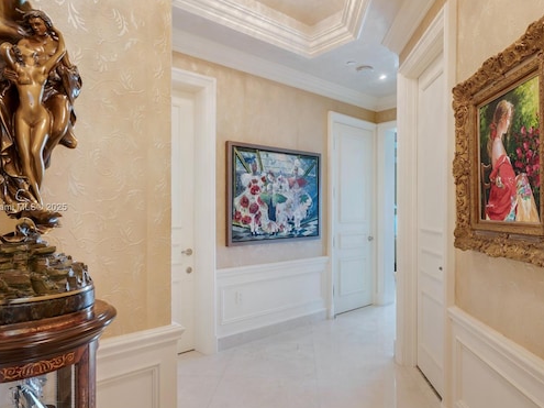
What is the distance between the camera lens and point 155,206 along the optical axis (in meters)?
1.50

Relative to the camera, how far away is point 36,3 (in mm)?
1242

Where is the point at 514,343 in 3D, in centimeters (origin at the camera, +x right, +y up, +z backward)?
(96, -55, -138)

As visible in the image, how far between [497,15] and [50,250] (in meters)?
1.87

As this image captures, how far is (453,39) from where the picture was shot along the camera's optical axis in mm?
1880

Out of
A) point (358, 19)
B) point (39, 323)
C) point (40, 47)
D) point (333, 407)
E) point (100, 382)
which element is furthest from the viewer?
point (358, 19)

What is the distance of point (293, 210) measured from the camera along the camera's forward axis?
364cm

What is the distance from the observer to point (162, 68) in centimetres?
153

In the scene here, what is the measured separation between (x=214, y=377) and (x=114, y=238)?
5.61 feet

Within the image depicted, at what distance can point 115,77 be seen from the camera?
1404mm

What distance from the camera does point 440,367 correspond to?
236 centimetres

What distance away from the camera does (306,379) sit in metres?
2.60

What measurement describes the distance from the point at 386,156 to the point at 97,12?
12.9 feet

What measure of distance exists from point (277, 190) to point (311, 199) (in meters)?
0.47

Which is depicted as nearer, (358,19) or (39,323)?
(39,323)

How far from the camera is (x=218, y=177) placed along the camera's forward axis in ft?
10.2

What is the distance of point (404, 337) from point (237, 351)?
4.66 ft

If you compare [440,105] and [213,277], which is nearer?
[440,105]

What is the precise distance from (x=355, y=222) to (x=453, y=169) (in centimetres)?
261

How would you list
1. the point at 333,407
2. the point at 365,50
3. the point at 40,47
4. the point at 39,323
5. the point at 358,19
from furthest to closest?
the point at 365,50, the point at 358,19, the point at 333,407, the point at 40,47, the point at 39,323

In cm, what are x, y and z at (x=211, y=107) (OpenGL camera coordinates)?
(-52, 83, -308)

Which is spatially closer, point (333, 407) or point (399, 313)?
point (333, 407)

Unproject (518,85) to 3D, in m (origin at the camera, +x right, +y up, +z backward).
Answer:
(0.92, 0.44, -1.31)
